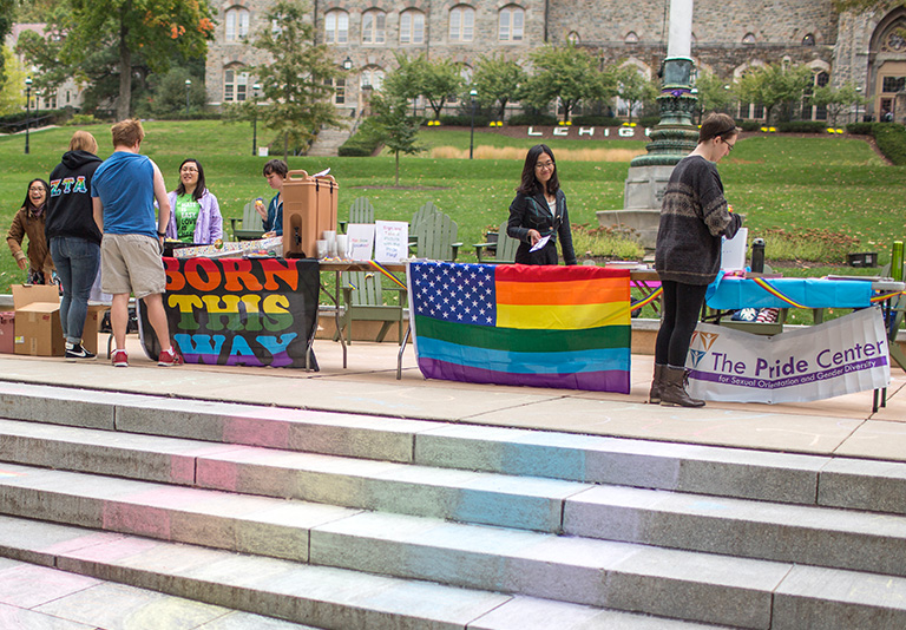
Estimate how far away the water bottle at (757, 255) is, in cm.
793.8
